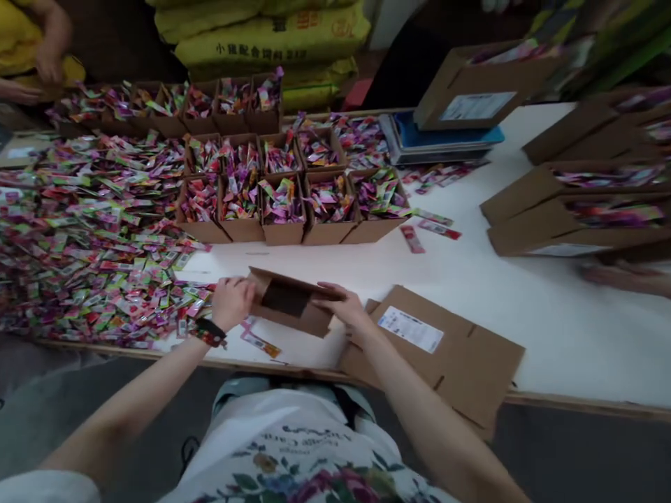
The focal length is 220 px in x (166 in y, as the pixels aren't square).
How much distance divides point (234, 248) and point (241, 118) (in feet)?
1.88

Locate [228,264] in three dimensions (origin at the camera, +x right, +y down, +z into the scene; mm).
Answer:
(-327, 54, 624)

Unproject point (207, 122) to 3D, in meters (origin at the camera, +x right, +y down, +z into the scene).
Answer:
(-0.407, -0.568, 0.623)

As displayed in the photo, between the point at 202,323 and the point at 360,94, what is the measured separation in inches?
52.88

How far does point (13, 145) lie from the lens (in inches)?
21.39

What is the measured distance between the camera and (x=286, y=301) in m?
0.57

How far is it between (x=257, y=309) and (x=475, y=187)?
2.836 ft

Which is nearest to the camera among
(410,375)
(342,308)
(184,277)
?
(410,375)

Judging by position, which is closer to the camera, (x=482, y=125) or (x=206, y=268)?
(x=206, y=268)

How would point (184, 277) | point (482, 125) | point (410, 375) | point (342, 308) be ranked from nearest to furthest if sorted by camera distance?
point (410, 375)
point (342, 308)
point (184, 277)
point (482, 125)

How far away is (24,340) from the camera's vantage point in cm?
35.6

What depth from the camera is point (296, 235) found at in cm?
60.8

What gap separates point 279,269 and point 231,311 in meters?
0.32

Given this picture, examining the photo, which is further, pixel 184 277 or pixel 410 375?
pixel 184 277

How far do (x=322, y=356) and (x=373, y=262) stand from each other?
368 mm

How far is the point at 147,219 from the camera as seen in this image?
0.58 metres

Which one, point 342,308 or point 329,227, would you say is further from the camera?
point 329,227

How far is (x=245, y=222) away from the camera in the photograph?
51.5 cm

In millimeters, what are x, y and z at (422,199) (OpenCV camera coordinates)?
(253, -221, 845)

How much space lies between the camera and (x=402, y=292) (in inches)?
27.68

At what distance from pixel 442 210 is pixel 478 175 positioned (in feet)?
0.72

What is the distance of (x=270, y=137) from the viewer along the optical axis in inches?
24.69

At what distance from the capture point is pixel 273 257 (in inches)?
26.25
